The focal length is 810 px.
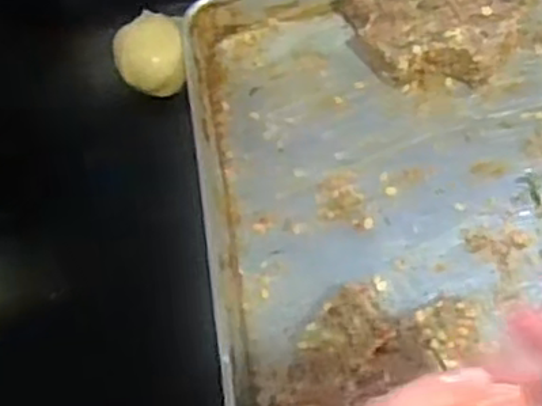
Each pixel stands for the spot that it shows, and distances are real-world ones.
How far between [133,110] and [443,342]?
0.469 meters

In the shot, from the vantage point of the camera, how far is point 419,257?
2.223 ft

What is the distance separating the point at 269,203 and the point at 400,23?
19.6 centimetres

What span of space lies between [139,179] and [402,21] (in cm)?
34.8

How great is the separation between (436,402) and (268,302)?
41.9cm

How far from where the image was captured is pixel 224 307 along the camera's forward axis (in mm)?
663

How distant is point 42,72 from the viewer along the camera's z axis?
900mm

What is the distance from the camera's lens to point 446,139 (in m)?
0.715

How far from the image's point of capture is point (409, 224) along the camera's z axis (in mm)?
692

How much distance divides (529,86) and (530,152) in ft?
0.238

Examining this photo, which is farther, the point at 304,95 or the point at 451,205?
the point at 304,95

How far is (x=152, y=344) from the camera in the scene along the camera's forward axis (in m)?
0.891

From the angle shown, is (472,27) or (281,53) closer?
(472,27)

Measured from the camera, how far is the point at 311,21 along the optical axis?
786 mm

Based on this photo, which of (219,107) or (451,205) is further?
(219,107)

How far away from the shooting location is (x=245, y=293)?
0.690 metres

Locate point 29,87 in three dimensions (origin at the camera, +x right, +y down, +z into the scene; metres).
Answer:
(-0.245, -0.121, 0.898)

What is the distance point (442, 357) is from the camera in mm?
590

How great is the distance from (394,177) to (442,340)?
17.0 centimetres

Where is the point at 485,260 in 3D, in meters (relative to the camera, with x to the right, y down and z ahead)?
(0.179, 0.048, 0.660)

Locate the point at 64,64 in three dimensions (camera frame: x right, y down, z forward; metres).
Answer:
(-0.213, -0.148, 0.907)
